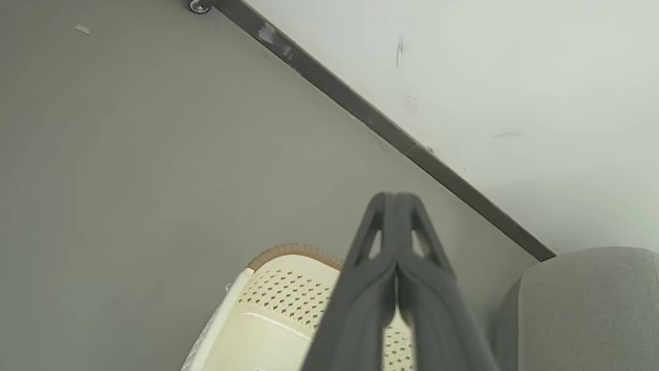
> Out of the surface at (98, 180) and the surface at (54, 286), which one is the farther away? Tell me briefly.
The surface at (98, 180) is farther.
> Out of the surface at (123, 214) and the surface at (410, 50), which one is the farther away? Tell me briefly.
The surface at (410, 50) is farther.
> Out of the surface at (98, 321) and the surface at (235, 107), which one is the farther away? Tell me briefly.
The surface at (235, 107) is farther.
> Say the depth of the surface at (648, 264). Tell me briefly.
Looks like 55 centimeters.
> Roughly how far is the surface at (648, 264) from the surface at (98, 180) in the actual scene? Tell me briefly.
Just about 77 centimeters.
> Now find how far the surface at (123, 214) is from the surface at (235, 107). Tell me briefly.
Somewhere around 25 centimeters.
